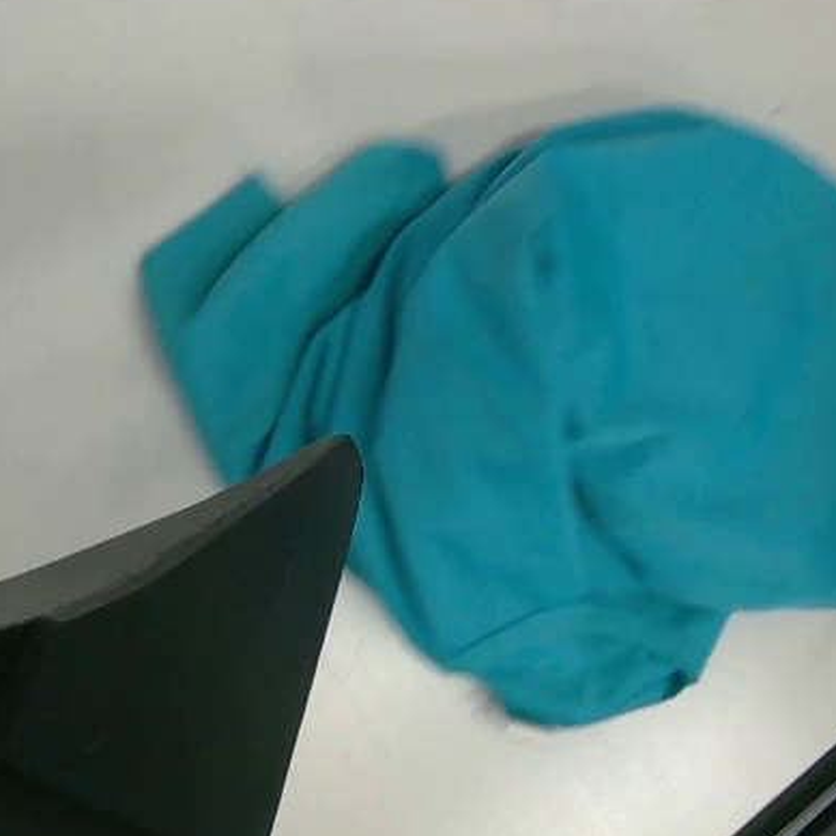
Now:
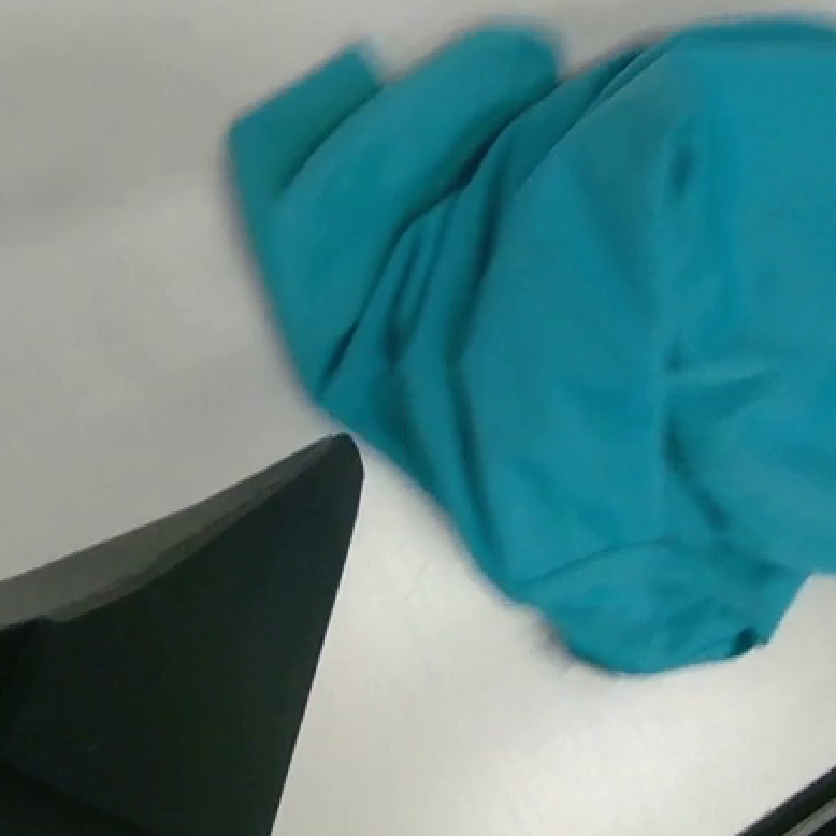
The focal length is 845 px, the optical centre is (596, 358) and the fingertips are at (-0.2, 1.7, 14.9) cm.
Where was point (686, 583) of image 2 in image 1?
[613, 634]
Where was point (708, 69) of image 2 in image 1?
[576, 166]
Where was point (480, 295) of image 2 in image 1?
[387, 389]
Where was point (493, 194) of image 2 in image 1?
[391, 297]
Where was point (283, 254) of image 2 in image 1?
[200, 372]
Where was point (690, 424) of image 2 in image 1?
[597, 485]
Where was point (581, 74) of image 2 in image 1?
[464, 178]
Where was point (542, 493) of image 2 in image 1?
[463, 565]
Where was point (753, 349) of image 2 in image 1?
[645, 412]
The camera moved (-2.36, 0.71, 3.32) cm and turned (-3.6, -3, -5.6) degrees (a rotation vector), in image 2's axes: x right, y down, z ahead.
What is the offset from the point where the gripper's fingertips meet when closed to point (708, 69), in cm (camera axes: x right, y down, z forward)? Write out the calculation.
Same point in image 1: (576, 166)
Lens distortion: small
With the camera's turn undone = (576, 166) rotated by (3.6, 3, 5.6) degrees = (642, 110)
Shift in x = 642 − 708 = -66 px
Pixels from centre = 642 − 596 = 46 px
Depth = (focal length × move right − pixels from centre × move ahead) / shift = (845 × (-2.36) − 46 × 3.32) / (-66) = (-1994.2 − 152.72) / (-66) = -2146.92 / (-66) = 32.5 cm
Right of the camera = (x − centre x) × depth / focal length = (708 − 596) × 32.5 / 845 = 4.3 cm
Down from the camera = (y − centre y) × depth / focal length = (69 − 358) × 32.5 / 845 = -11.1 cm
From the fingertips = (right, down, depth) − fingertips = (4.3, -11.1, 32.5) − (-0.2, 1.7, 14.9) = (4.5, -12.8, 17.6) cm
Between the fingers? no
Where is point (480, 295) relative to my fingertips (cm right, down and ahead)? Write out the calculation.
Same point in image 1: (387, 389)
Lens distortion: small
With the camera's turn undone = (387, 389) rotated by (3.6, 3, 5.6) degrees = (434, 318)
Shift in x = 434 − 480 = -46 px
Pixels from centre = 434 − 596 = -162 px
Depth = (focal length × move right − pixels from centre × move ahead) / shift = (845 × (-2.36) − (-162) × 3.32) / (-46) = (-1994.2 − (-537.84)) / (-46) = -1456.36 / (-46) = 31.7 cm
Right of the camera = (x − centre x) × depth / focal length = (480 − 596) × 31.7 / 845 = -4.4 cm
Down from the camera = (y − centre y) × depth / focal length = (295 − 358) × 31.7 / 845 = -2.4 cm
From the fingertips = (right, down, depth) − fingertips = (-4.4, -2.4, 31.7) − (-0.2, 1.7, 14.9) = (-4.2, -4.1, 16.8) cm
Between the fingers? no
